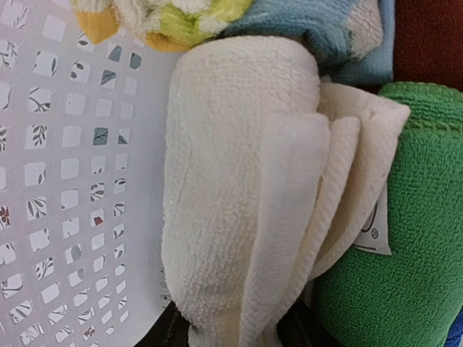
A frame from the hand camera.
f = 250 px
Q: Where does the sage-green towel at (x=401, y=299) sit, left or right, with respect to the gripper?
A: right
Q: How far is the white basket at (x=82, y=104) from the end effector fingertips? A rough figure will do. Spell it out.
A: nine centimetres
